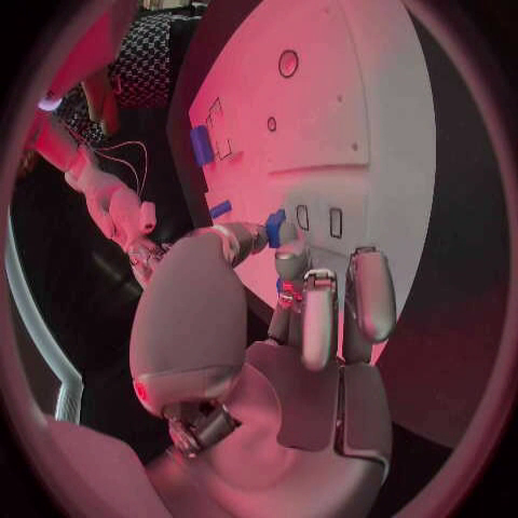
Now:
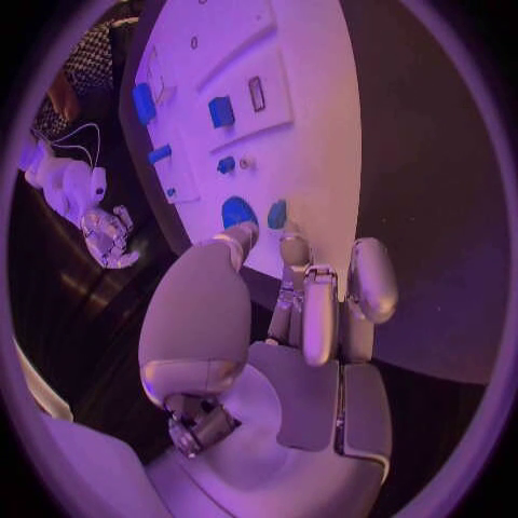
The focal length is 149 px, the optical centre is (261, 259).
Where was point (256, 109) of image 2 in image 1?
[332, 233]
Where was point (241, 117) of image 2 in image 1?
[316, 229]
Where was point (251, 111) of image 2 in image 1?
[327, 232]
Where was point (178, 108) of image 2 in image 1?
[243, 173]
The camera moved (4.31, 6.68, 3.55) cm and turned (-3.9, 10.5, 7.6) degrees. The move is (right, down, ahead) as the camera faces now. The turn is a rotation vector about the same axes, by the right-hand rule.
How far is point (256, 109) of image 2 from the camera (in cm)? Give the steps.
Same point in image 1: (332, 233)
Lens distortion: too large to triangulate
Depth by eye ≈ 10.2 cm
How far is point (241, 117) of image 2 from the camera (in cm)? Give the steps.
Same point in image 1: (316, 229)
Lens distortion: small
Without the rotation = (316, 229) rotated by (3.9, -10.5, -7.6) degrees = (282, 215)
Disparity in y = 215 - 117 = 98 px
Pixels from centre = 215 - 259 = -44 px
Depth = (focal length · move down - pixels from centre · move ahead) / disparity = (149 · 6.68 - (-44) · 3.55) / 98 = (995.32 - (-156.2)) / 98 = 1151.52 / 98 = 11.8 cm
